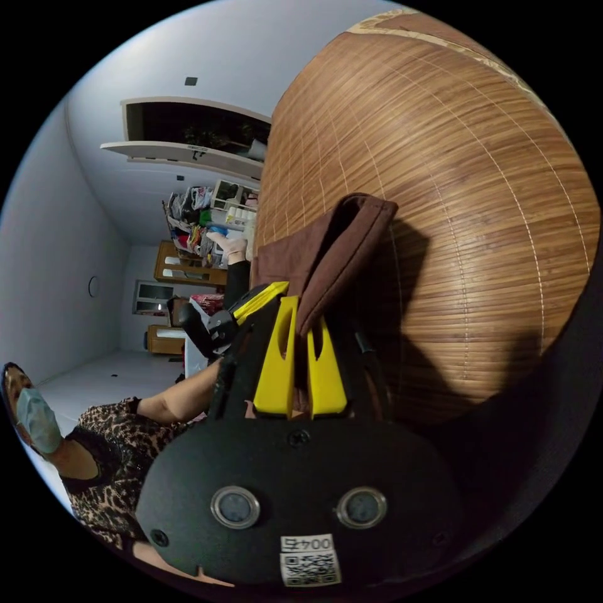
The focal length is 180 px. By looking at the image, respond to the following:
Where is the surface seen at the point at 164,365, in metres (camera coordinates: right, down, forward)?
(-3.629, 1.585, 3.606)

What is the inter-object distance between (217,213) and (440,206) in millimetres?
3276

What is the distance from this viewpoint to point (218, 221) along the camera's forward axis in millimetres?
2633

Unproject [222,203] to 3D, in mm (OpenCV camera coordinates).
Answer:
(-1347, -1712, 2465)

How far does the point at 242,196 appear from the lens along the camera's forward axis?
102.20 inches

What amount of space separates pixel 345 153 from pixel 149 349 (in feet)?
20.58

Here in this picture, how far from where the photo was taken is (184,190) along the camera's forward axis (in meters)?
2.40

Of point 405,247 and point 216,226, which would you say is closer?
point 405,247

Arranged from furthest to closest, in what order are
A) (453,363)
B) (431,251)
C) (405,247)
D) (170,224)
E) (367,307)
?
(170,224) > (367,307) > (405,247) > (431,251) > (453,363)

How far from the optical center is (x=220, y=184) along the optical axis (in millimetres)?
2334

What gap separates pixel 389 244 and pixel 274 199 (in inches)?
20.06

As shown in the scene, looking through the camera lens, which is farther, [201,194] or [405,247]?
[201,194]

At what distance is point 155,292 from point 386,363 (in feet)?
21.81

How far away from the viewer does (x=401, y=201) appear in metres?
0.18

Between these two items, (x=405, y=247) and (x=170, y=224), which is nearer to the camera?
(x=405, y=247)

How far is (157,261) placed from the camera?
4.09 m

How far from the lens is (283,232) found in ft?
1.55

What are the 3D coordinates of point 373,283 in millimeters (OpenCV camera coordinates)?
(95, -30, 223)

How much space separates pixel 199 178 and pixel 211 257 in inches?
57.51

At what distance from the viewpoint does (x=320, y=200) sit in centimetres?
33.2

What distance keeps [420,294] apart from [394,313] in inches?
1.56

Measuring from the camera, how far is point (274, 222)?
0.53 m

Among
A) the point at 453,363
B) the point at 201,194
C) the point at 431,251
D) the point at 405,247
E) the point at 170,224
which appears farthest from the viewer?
the point at 170,224
